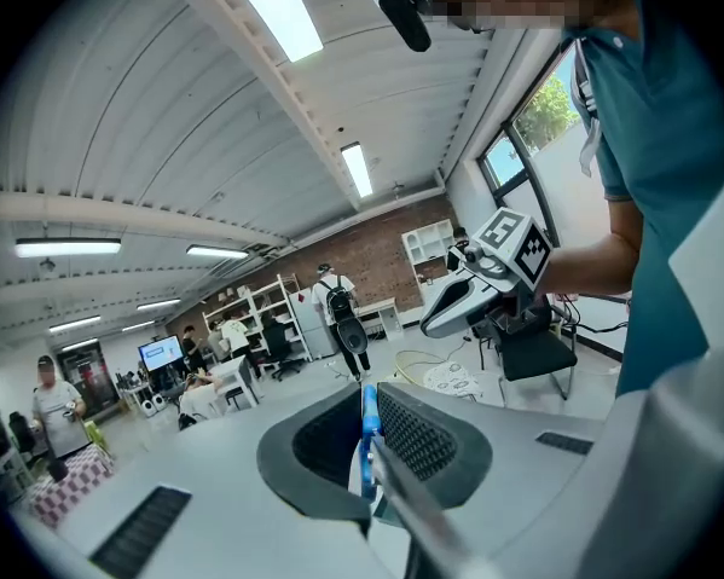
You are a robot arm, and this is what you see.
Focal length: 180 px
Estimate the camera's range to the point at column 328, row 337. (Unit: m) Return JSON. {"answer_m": 4.3}
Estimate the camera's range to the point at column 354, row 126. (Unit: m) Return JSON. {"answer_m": 1.9}
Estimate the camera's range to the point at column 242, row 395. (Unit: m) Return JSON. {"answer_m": 3.2}
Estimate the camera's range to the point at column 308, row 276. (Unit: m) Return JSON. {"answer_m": 5.0}
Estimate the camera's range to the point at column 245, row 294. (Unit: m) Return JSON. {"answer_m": 4.5}
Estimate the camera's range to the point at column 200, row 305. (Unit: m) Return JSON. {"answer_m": 5.3}
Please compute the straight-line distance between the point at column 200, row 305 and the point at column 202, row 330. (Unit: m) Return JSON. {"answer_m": 1.0}
